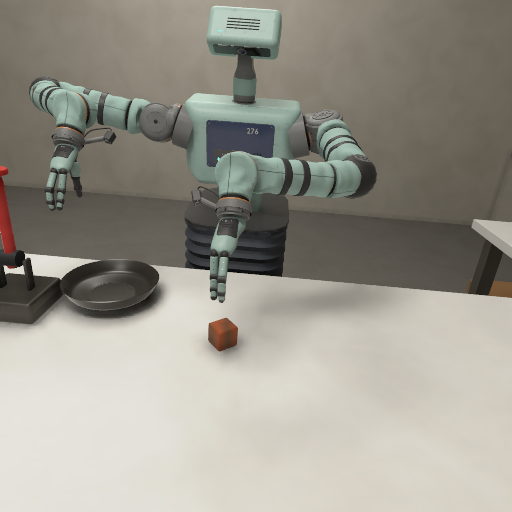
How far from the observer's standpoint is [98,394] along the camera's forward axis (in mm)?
664

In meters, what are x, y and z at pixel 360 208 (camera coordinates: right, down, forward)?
(1.136, -0.517, 4.342)

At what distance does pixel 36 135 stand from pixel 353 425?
4654 millimetres

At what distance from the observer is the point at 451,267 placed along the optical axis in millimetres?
3239

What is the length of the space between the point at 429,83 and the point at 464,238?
5.022 feet

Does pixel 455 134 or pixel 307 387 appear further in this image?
pixel 455 134

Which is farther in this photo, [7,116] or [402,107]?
[7,116]

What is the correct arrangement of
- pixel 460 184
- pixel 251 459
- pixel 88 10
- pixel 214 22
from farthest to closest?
1. pixel 460 184
2. pixel 88 10
3. pixel 214 22
4. pixel 251 459

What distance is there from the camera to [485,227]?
167.3 cm

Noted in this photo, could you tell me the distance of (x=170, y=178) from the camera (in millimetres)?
4344

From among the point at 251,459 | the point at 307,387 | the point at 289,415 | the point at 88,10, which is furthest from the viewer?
the point at 88,10

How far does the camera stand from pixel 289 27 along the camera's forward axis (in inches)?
145.79

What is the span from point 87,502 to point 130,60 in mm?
4186

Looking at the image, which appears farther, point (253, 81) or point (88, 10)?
point (88, 10)

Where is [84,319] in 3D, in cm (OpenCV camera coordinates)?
(-36.9, 13.7, 85.9)

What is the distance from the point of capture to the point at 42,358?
736mm

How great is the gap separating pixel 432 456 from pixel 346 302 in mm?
450

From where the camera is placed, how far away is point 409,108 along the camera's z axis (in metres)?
3.913

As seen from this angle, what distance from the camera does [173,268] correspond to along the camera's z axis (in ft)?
3.656

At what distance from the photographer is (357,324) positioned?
3.008 ft

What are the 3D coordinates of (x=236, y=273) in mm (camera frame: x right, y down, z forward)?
(-54, 49, 1113)

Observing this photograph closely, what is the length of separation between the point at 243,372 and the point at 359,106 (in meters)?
3.762

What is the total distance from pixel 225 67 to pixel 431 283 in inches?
107.91
